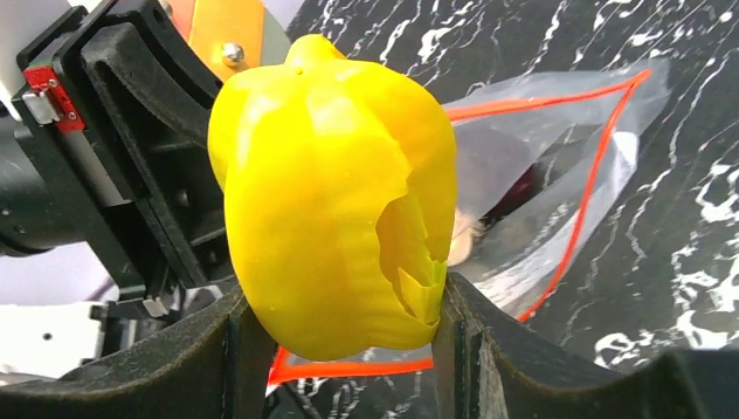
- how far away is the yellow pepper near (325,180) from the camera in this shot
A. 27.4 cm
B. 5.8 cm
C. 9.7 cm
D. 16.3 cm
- C
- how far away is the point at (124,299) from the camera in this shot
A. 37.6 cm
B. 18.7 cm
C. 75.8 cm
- B
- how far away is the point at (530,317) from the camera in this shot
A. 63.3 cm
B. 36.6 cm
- B
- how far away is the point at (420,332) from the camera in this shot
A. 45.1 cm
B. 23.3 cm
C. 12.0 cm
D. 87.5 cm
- C
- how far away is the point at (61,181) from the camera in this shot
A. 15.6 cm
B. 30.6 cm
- A
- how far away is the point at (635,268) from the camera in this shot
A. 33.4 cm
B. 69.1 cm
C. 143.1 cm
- A
